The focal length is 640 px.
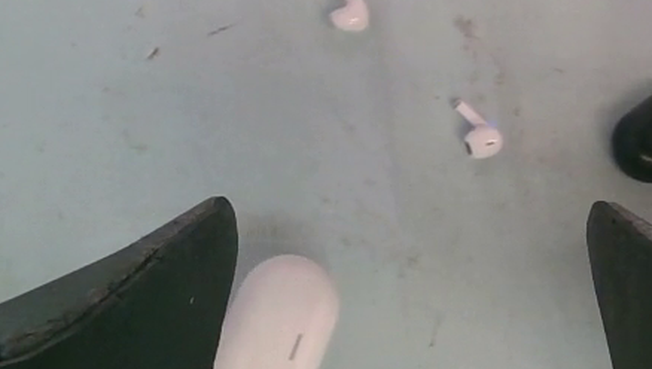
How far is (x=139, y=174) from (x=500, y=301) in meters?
0.17

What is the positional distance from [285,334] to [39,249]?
10.0 cm

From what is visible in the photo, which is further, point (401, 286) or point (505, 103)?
point (505, 103)

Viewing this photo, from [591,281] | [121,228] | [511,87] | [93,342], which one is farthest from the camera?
[511,87]

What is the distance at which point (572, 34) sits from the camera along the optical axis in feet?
1.10

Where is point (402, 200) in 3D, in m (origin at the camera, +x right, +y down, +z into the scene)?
(0.036, 0.007, 0.293)

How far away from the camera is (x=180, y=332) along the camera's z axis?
0.13 metres

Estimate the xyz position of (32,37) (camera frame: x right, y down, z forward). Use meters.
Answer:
(-0.122, -0.062, 0.284)

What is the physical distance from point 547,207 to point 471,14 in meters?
0.11

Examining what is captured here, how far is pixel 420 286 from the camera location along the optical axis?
28.3cm

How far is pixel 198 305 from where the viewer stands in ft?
0.45

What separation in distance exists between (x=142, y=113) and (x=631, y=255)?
0.22 meters

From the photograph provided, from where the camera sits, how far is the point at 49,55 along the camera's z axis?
0.28m

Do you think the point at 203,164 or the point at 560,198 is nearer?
the point at 203,164

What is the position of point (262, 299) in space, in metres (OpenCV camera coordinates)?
(-0.023, 0.043, 0.250)

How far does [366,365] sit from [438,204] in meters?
0.08

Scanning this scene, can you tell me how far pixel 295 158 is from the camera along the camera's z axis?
289 millimetres

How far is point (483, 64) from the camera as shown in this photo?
319 mm

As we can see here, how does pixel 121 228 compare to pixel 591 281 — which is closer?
pixel 121 228

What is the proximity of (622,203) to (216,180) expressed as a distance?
0.657 feet

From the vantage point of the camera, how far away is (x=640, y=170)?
0.30m

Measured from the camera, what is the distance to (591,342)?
290mm

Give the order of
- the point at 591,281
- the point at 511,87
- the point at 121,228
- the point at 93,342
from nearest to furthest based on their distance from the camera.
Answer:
1. the point at 93,342
2. the point at 121,228
3. the point at 591,281
4. the point at 511,87
